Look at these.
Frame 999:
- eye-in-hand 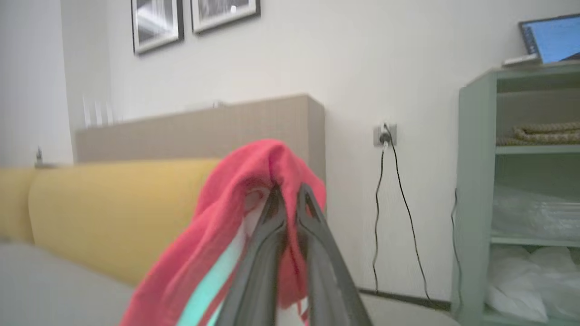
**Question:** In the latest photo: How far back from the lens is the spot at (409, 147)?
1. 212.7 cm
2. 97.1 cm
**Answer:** 2.

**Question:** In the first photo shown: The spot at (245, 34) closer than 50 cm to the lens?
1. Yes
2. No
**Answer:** 2.

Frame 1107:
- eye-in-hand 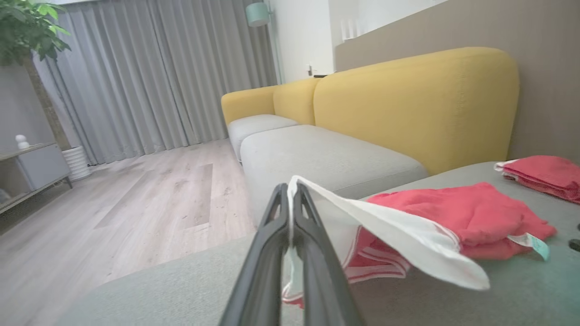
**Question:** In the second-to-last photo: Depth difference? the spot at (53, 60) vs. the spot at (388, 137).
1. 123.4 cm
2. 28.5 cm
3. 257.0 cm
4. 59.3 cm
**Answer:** 2.

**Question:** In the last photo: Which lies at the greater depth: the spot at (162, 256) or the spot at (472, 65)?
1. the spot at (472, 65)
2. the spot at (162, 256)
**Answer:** 2.

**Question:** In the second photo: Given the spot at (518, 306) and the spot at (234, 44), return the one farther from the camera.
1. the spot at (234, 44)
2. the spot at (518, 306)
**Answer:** 1.

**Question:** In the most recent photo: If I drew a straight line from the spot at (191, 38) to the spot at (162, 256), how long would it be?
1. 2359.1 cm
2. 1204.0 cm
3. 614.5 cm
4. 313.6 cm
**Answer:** 4.

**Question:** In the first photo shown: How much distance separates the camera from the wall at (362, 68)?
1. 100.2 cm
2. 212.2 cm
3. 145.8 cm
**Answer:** 1.

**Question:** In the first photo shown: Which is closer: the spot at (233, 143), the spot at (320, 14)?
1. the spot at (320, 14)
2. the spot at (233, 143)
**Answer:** 2.

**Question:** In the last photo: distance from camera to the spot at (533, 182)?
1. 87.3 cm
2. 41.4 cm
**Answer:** 2.

